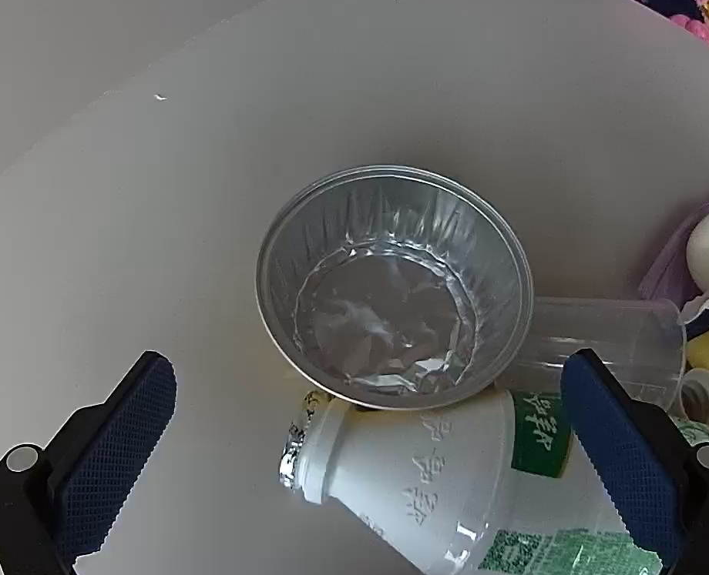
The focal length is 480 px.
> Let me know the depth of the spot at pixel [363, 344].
Approximately 16.2 centimeters.
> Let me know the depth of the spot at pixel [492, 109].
Approximately 22.7 centimeters.
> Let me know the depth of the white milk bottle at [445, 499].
Approximately 10.3 centimeters.
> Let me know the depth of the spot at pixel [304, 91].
Approximately 22.5 centimeters.
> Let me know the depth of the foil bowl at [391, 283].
Approximately 17.4 centimeters.
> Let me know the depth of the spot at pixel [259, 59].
Approximately 23.7 centimeters.
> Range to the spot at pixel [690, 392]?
Close to 13.4 centimeters.
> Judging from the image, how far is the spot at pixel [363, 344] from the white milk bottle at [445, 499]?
~6.9 centimeters
